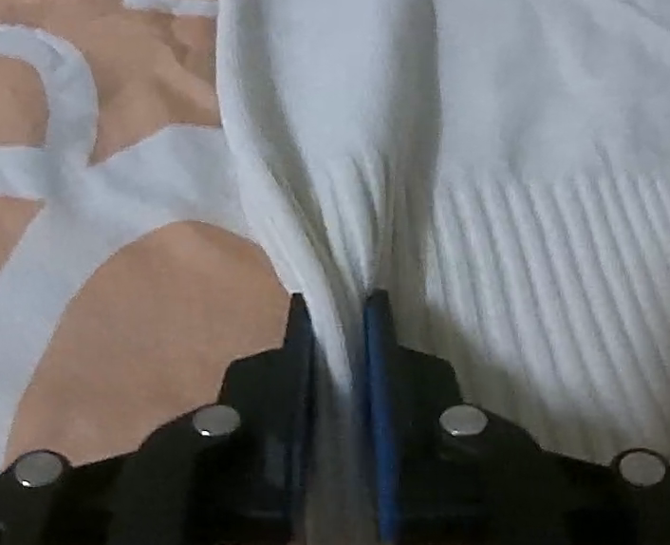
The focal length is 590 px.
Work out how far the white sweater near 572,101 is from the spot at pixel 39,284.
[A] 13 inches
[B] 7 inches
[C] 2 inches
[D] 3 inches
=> [B]
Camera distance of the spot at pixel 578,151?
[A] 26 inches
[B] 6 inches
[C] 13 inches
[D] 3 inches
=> [B]
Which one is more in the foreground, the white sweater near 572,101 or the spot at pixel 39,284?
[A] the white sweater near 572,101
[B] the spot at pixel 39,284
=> [B]
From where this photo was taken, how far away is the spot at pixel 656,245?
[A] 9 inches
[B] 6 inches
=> [B]
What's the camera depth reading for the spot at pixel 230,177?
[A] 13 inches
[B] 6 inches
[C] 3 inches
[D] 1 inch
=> [B]
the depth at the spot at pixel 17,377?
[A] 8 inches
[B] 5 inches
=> [B]
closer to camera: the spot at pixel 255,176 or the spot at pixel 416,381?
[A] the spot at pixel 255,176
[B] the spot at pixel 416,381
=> [B]
